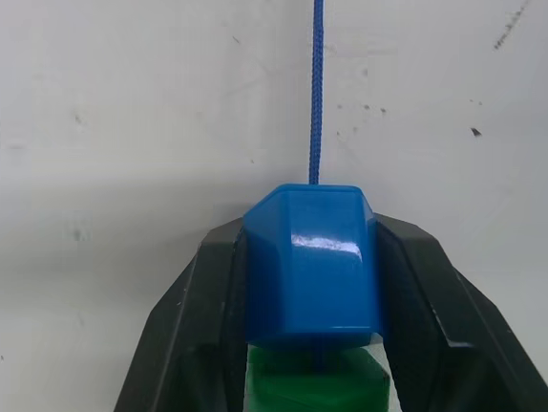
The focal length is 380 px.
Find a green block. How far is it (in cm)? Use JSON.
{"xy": [316, 395], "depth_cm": 7.6}
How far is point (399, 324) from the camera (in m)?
0.07
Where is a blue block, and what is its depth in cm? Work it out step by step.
Location: (312, 263)
Edges: (313, 184), (313, 346)
Apparent size = 346 − 184 = 162 px
Real size ≈ 3.5 cm
Distance = focal length × real size / apparent size = 380 × 3.5 / 162 = 8.2 cm
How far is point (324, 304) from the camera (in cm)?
7.4
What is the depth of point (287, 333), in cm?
7.1
